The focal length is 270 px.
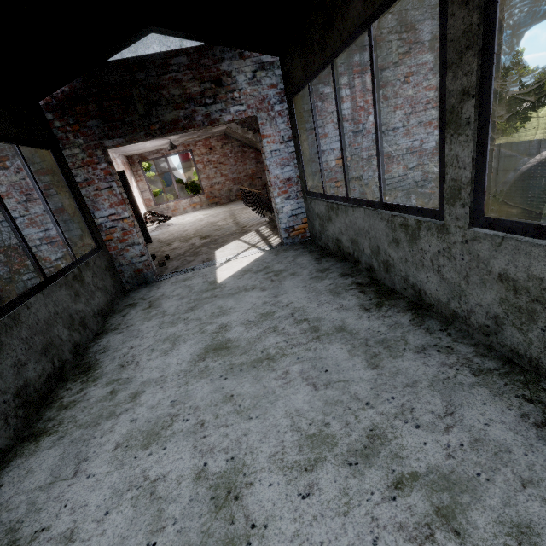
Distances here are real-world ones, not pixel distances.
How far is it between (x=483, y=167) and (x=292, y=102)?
3.38 m

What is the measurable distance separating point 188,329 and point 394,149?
4738mm

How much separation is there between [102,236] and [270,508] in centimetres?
450

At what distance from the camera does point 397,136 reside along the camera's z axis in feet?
16.2

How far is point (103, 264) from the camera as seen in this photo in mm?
4199

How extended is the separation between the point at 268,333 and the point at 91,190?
3641mm

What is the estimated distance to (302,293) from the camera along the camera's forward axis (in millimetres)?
3232

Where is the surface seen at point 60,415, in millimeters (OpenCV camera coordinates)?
(-1702, 1147, 2191)

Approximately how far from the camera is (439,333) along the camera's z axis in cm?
211

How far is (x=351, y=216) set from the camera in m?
3.32

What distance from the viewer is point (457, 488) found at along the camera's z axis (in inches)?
47.4

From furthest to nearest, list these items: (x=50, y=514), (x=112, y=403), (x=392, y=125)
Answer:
(x=392, y=125)
(x=112, y=403)
(x=50, y=514)

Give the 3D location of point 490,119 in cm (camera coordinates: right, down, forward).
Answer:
(119, -84, 150)

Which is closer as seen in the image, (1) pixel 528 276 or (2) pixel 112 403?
(1) pixel 528 276

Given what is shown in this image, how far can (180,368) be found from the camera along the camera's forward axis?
7.91 feet

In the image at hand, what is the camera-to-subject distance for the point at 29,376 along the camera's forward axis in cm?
230

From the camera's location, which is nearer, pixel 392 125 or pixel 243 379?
pixel 243 379

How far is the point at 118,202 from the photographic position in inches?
170

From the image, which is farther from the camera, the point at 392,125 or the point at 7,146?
the point at 392,125

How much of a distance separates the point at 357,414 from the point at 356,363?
437mm

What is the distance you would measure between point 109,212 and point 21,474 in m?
3.55

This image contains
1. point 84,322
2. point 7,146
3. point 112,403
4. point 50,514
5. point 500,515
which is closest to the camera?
point 500,515

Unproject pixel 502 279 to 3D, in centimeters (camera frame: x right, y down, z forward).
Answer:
(140, 4, 167)
